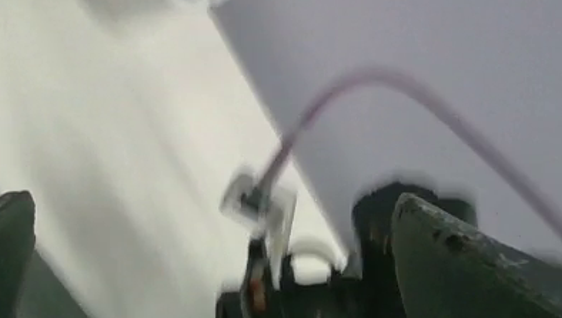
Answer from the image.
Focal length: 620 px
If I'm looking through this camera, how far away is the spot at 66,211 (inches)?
19.5

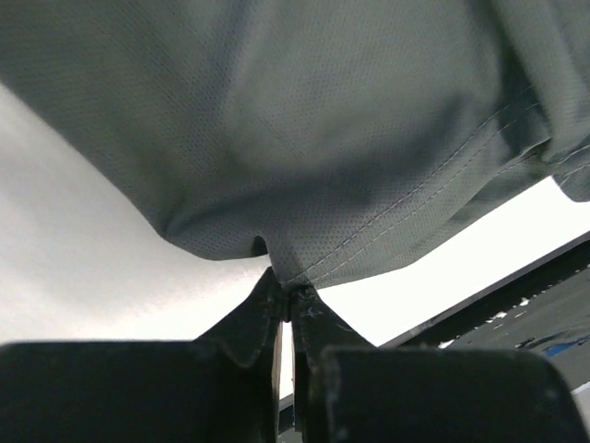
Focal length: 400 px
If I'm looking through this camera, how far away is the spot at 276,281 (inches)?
5.0

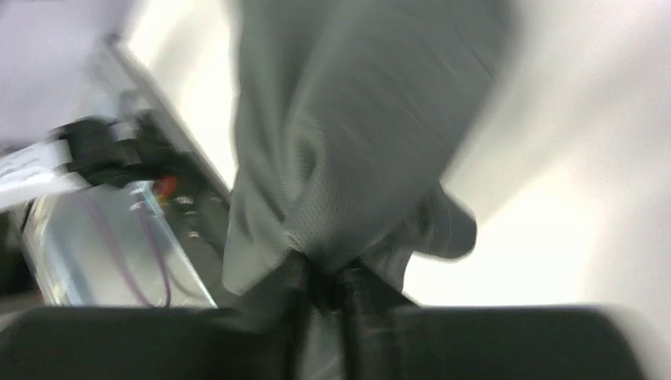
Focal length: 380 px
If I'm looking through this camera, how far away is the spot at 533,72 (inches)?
13.3

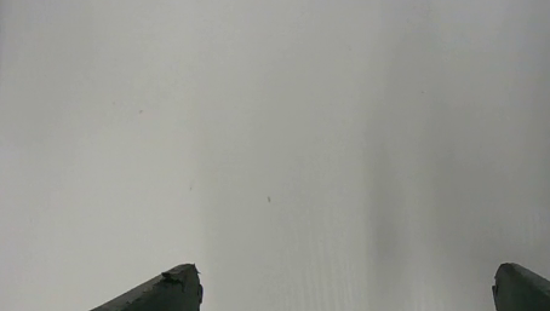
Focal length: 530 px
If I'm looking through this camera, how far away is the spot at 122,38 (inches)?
17.0

